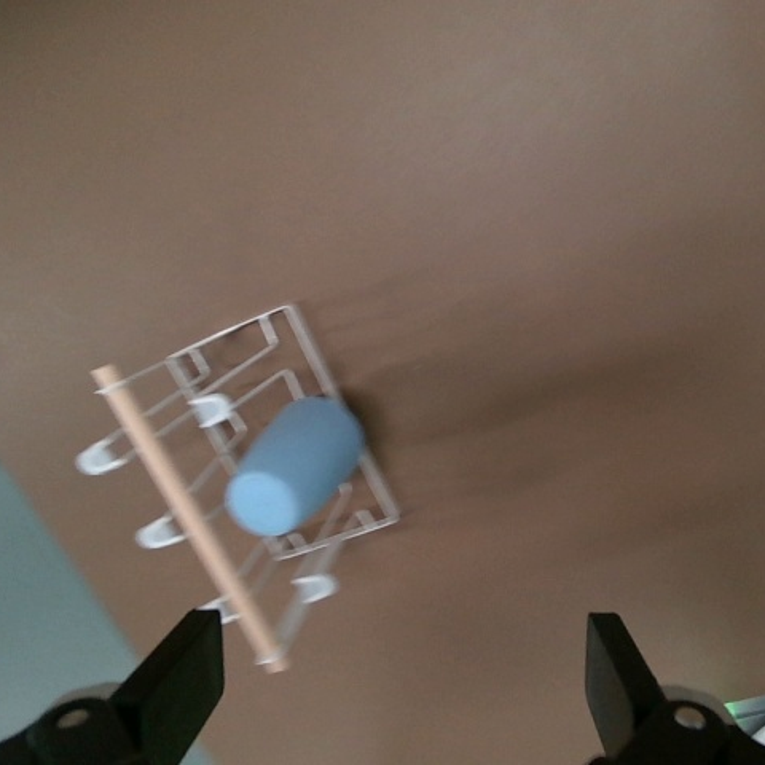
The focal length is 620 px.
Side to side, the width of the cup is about 75 millimetres.
